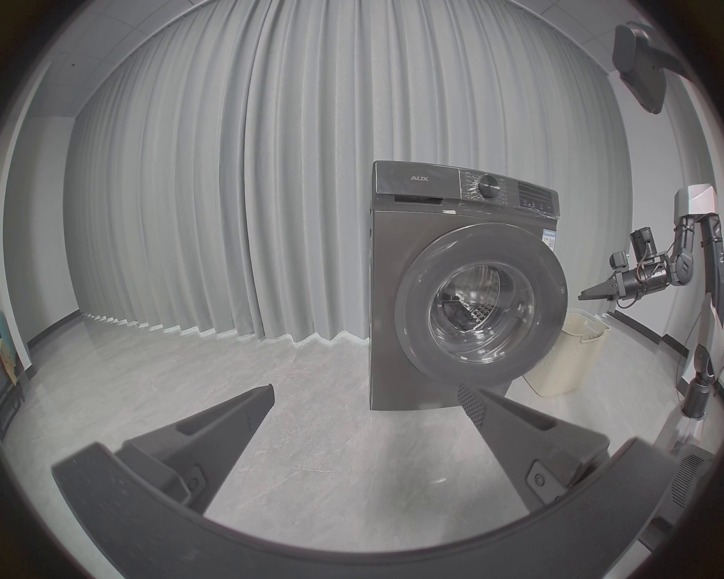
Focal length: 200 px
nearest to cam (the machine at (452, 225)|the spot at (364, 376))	machine at (452, 225)
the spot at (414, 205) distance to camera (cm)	44.6
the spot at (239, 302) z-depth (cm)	107.6
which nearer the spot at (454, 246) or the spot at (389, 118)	spot at (454, 246)
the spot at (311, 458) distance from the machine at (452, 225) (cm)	82.1
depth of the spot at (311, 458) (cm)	50.7
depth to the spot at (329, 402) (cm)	74.0
